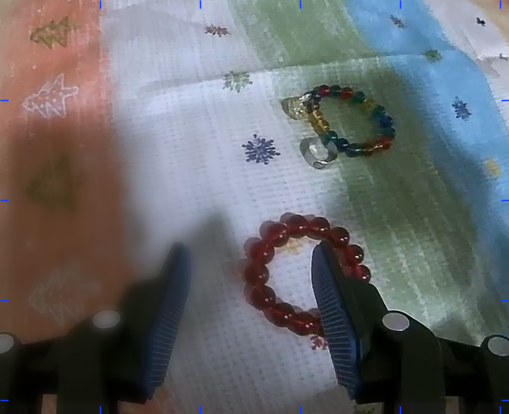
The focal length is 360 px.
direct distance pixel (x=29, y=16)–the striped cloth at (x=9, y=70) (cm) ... 6.5
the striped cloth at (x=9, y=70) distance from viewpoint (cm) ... 21.8
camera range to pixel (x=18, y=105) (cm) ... 21.0
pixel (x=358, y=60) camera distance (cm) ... 27.7
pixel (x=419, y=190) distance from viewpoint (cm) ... 23.9
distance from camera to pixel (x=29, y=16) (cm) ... 23.9
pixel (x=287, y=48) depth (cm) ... 26.9
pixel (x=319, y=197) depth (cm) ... 22.4
